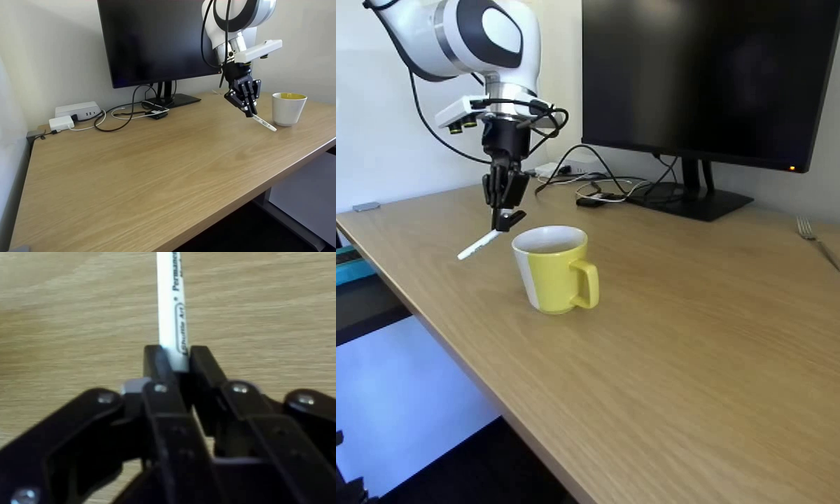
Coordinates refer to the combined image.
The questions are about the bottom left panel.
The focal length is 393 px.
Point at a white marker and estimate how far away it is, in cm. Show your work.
Position in the image: (171, 274)
Edges: (157, 287), (183, 285)
Apparent size = sqrt((183 - 157)^2 + (287 - 285)^2) = 26 px
Actual size: about 1.2 cm
Depth = focal length * actual size / apparent size = 393 * 1.2 / 26 = 18.1 cm
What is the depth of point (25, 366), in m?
0.25
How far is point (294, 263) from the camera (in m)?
0.22
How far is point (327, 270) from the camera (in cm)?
21.6
